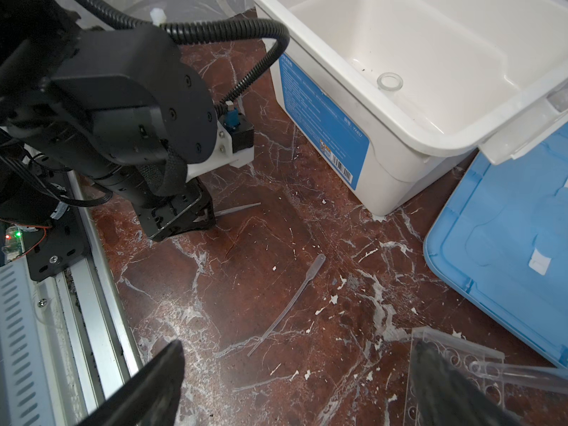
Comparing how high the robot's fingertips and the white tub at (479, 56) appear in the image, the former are lower.
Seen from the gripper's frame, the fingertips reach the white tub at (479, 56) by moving 240 mm right, 118 mm up and 292 mm forward.
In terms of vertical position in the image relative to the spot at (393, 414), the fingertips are further up.
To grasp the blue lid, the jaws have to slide right.
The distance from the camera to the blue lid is 308 mm.
